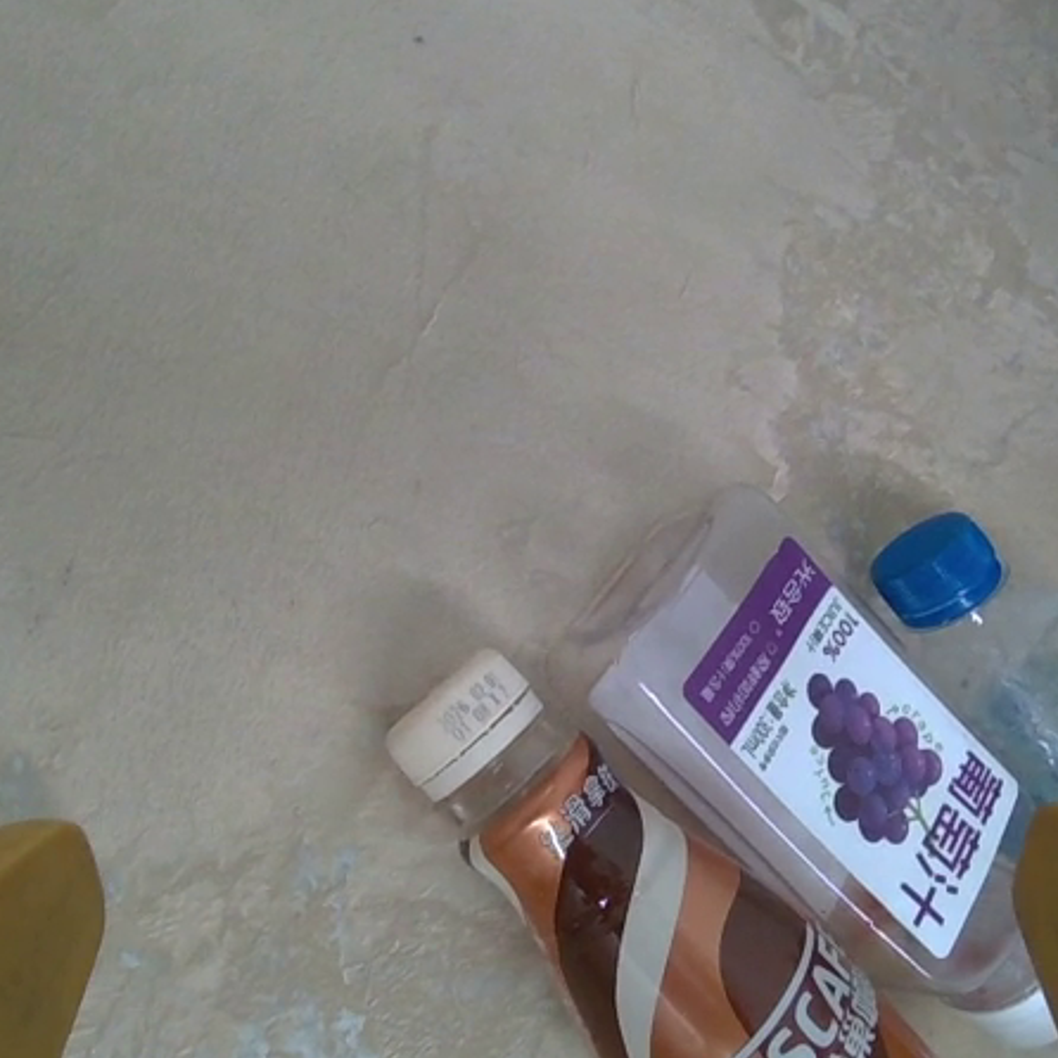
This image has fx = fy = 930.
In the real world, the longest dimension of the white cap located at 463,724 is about 3.0 cm.
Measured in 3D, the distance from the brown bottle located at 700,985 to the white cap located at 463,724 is 6.7 cm.
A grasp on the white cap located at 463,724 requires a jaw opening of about 1.8 cm.
